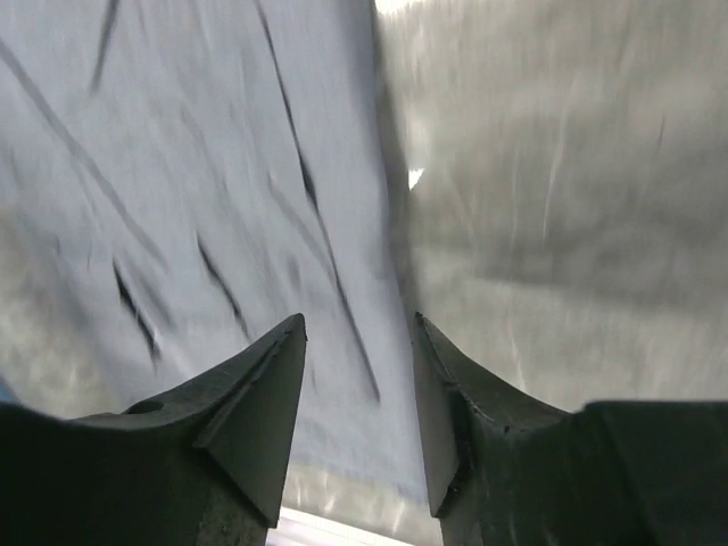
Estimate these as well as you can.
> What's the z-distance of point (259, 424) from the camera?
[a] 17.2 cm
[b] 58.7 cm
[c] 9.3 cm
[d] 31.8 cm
[c]
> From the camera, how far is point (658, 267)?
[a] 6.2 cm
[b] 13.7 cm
[b]
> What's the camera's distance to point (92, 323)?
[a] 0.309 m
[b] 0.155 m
[a]
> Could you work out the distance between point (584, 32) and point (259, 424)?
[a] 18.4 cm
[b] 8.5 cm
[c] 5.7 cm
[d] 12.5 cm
[d]
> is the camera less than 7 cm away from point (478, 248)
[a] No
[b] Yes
[a]
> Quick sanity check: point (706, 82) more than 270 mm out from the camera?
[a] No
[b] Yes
[a]
